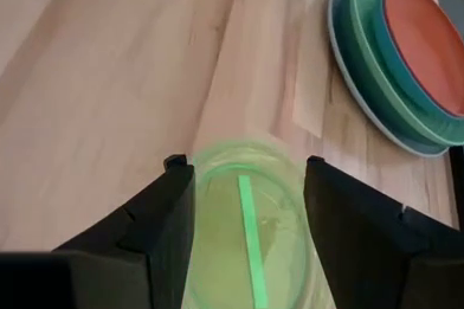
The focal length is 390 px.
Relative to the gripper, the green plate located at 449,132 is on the right.
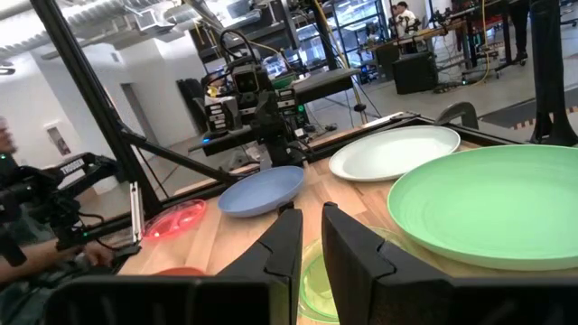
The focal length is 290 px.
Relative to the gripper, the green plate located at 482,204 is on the right.
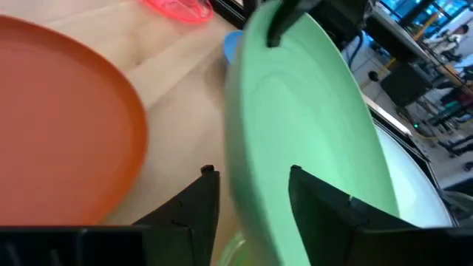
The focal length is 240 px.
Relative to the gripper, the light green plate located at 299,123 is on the right.
